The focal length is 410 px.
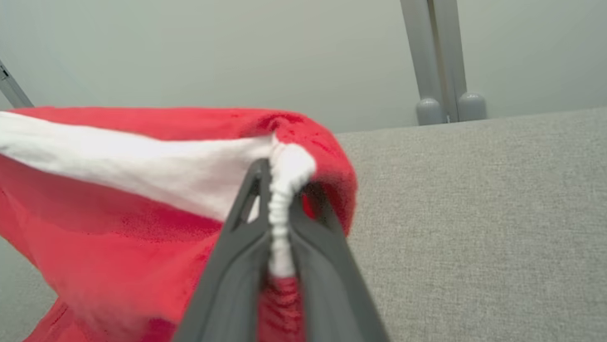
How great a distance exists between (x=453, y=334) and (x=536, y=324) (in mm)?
42

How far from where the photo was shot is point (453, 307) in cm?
25.6

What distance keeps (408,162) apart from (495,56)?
34.6 centimetres

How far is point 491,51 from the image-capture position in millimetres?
617

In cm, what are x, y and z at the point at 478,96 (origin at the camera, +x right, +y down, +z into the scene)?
(27.6, -11.8, 66.4)

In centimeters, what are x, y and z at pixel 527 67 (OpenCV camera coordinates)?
(32.8, -15.2, 61.6)

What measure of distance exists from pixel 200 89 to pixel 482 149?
0.606 m

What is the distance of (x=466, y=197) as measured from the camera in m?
0.323

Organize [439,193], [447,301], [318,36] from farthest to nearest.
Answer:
[318,36] > [439,193] > [447,301]

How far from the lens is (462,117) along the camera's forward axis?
0.690 m

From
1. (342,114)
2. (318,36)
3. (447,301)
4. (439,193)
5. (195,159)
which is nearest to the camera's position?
(195,159)

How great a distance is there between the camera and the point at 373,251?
30.5cm

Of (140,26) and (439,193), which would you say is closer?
(439,193)

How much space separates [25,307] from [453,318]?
37.8 centimetres

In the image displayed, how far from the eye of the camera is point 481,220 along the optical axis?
0.300 metres

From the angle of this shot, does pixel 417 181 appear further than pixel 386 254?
Yes

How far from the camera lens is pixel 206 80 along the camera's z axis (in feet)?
2.652

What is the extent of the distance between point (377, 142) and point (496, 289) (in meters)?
0.198

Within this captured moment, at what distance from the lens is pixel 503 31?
59.3 centimetres

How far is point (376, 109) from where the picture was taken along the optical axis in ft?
2.415

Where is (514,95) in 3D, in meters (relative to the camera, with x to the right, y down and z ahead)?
(0.324, -0.117, 0.650)

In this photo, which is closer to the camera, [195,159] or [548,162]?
[195,159]
